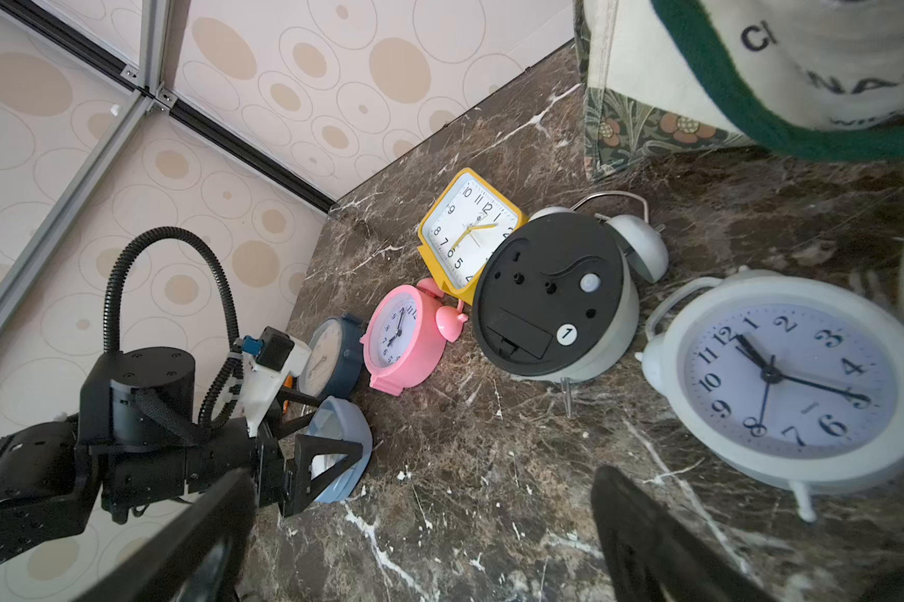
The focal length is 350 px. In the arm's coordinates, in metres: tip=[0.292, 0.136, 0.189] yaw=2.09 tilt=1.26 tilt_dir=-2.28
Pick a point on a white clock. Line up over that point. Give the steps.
White clock: pixel (783, 366)
Where the gripper would land: (655, 533)
Gap right in the picture ≈ 0.086 m
Gap up in the picture ≈ 0.056 m
Picture right, in the arm's axes = (cos(yaw), sin(yaw)) = (cos(2.09), sin(2.09)) = (-0.496, 0.868)
Picture up, in the arm's axes = (-sin(yaw), cos(yaw)) = (-0.868, -0.496)
Move = gap right × picture right + gap up × picture up = 0.086 × (-0.496, 0.868) + 0.056 × (-0.868, -0.496) = (-0.091, 0.047) m
Goal = tip + move = (0.292, 0.136) + (-0.091, 0.047) = (0.201, 0.183) m
Distance to move = √((-0.091)² + 0.047²) = 0.102 m
Lined up before the move (within 0.02 m)? 0.102 ≥ 0.02, so no
